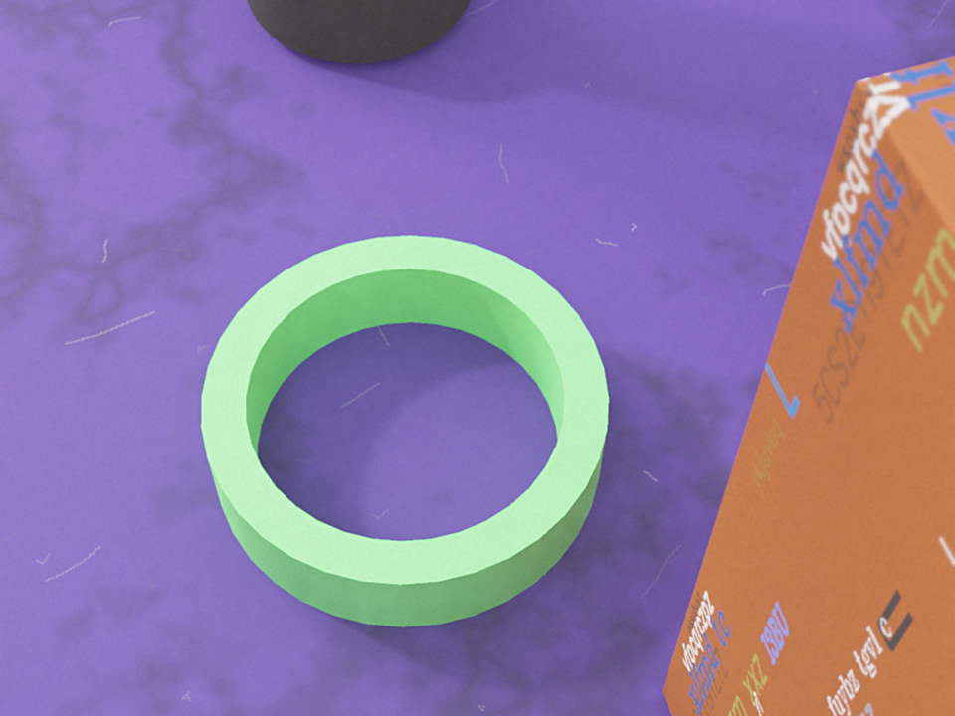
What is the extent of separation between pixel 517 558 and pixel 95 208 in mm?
165

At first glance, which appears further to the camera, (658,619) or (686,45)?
(686,45)

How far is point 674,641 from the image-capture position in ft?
1.15

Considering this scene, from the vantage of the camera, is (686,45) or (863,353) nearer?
(863,353)

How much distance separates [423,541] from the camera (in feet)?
1.11

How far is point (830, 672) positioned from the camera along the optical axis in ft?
0.77

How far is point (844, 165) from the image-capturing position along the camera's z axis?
184 mm

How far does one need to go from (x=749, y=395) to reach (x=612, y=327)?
0.132ft

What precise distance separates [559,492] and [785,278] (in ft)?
0.34

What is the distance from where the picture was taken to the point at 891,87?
0.572ft

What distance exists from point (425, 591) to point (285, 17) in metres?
0.19

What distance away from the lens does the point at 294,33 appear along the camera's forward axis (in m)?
0.44

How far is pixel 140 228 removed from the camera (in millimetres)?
415

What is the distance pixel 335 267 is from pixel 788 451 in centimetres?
17.6

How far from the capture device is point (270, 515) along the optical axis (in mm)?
341

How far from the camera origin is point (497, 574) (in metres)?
0.34

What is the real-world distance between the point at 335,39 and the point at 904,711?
28.5 centimetres

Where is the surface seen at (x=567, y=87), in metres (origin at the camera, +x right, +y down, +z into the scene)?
(0.027, -0.080, 0.445)

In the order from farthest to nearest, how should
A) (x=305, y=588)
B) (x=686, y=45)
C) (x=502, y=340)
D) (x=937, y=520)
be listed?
(x=686, y=45), (x=502, y=340), (x=305, y=588), (x=937, y=520)

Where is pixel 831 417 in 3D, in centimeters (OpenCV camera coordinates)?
(4.9, 0.8, 20.9)

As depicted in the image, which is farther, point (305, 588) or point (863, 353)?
point (305, 588)

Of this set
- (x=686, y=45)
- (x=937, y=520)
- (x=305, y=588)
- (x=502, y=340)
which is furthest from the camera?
(x=686, y=45)

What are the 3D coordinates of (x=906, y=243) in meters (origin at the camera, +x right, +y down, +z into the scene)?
(0.050, -0.013, 0.174)
